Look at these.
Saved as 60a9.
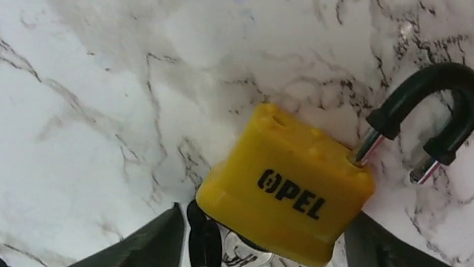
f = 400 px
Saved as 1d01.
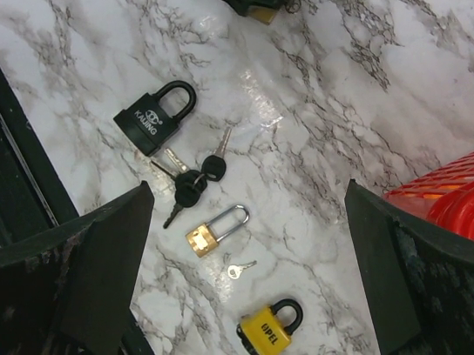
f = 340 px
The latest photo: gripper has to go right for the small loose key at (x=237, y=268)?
no
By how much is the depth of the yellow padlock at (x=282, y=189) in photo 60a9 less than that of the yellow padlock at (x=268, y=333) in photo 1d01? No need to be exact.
9 in
